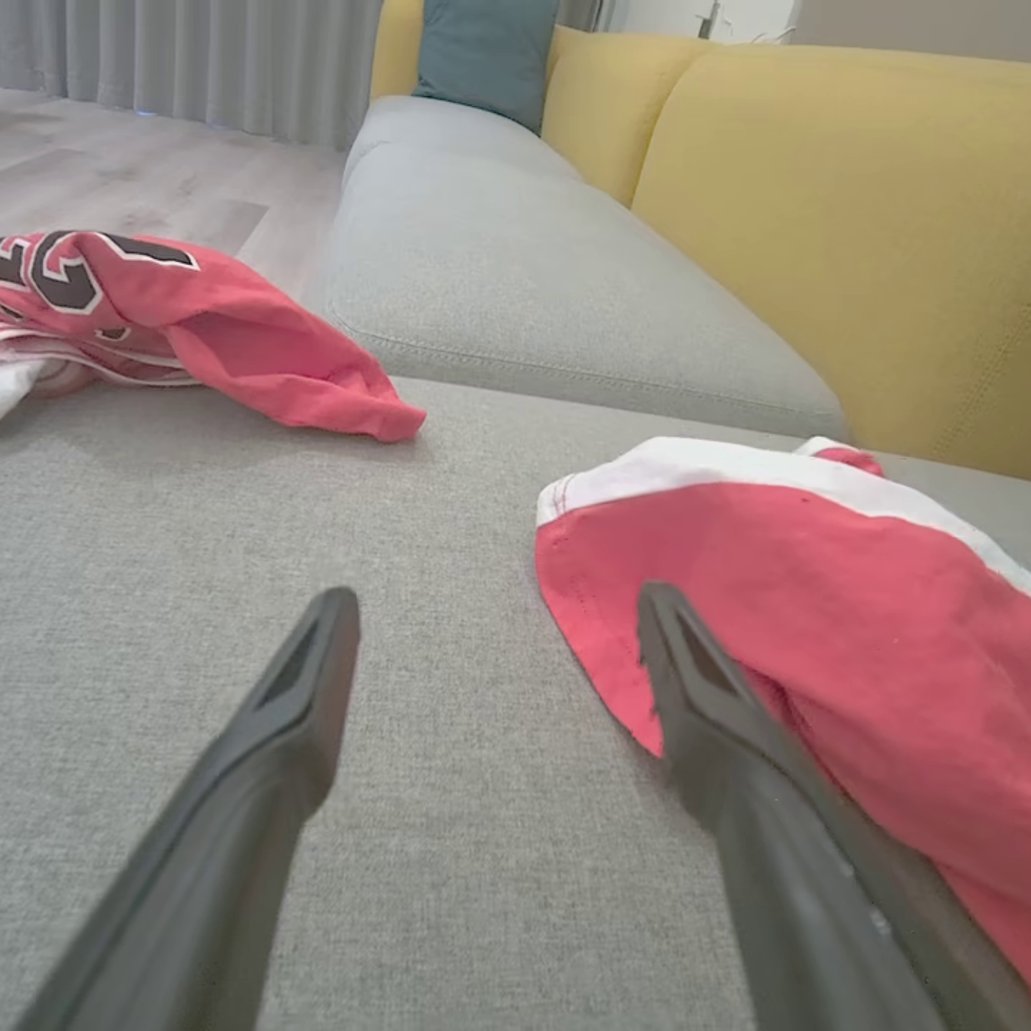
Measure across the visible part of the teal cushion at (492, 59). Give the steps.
True size ≈ 44.1 cm
Opposite edges: (419, 48), (546, 67)
Apparent size = sqrt((546 - 419)^2 + (67 - 48)^2) = 128 px
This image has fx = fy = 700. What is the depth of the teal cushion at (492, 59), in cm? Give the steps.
Depth = focal length * true size / apparent size = 700 * 44.1 / 128 = 241.2 cm
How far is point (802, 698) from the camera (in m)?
0.209
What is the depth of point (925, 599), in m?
0.195
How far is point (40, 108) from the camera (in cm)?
274.4
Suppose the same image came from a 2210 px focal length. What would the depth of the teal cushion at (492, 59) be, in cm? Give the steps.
Depth = focal length * true size / apparent size = 2210 * 44.1 / 128 = 761.4 cm
